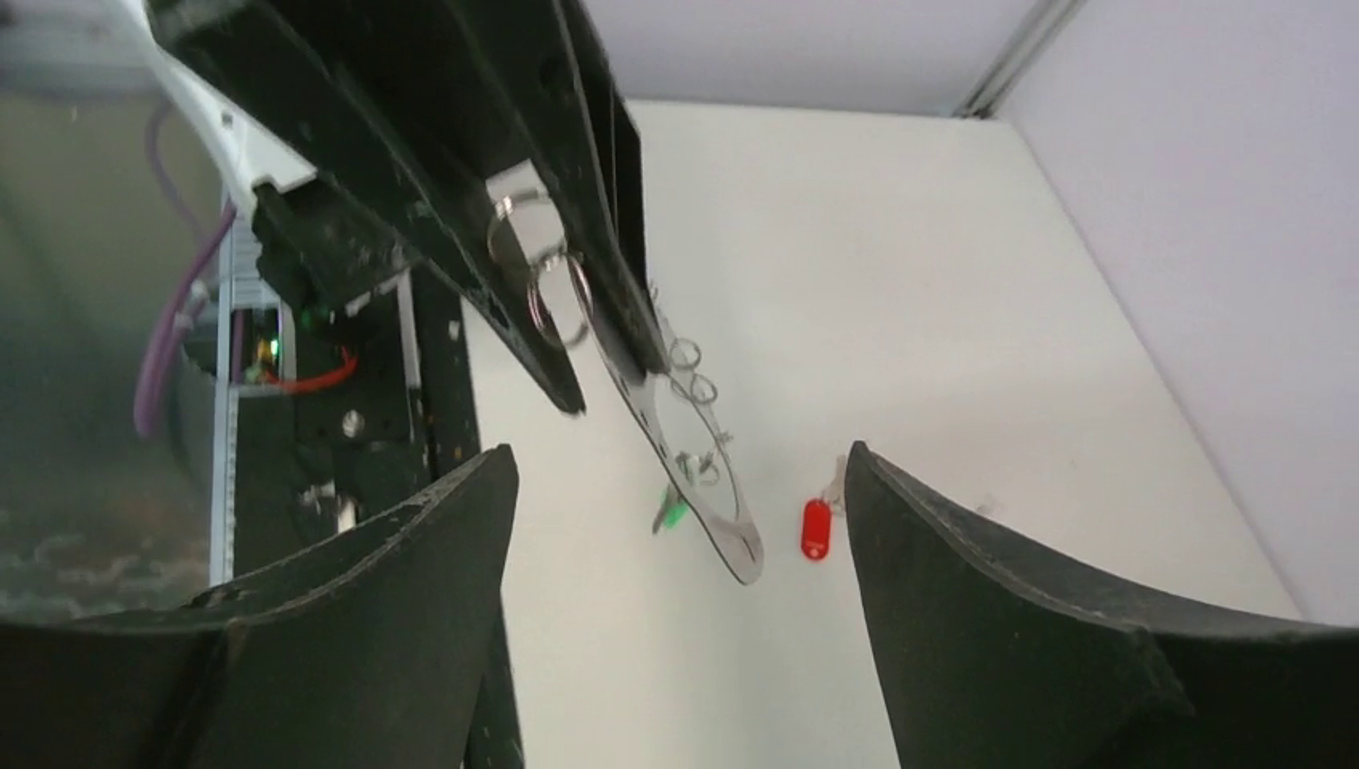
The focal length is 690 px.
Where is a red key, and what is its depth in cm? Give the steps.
Position in the image: (818, 511)
Opposite edges: (813, 560), (820, 499)
Size in the image = √((820 − 813)² + (560 − 499)²) = 61 px
True size ≈ 4.8 cm
Depth = focal length × true size / size in the image = 690 × 4.8 / 61 = 54.3 cm
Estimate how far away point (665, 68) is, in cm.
75.8
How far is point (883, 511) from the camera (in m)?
0.121
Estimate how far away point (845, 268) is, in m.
0.679
